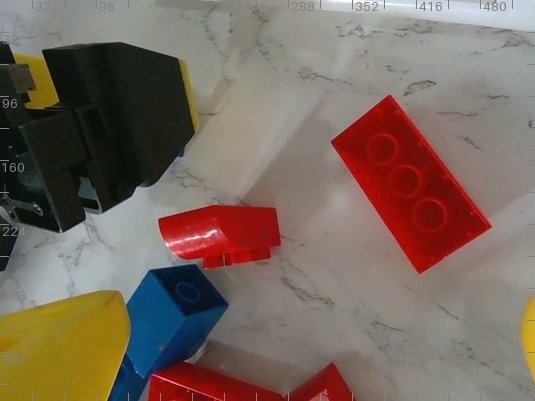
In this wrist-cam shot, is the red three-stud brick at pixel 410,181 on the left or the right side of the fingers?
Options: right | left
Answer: right
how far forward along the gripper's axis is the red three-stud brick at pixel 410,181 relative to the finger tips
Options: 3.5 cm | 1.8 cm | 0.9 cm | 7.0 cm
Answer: 7.0 cm
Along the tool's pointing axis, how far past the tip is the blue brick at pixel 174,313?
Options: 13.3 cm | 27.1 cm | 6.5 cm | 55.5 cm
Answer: 6.5 cm
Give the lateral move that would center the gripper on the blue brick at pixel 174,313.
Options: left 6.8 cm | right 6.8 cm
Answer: left 6.8 cm
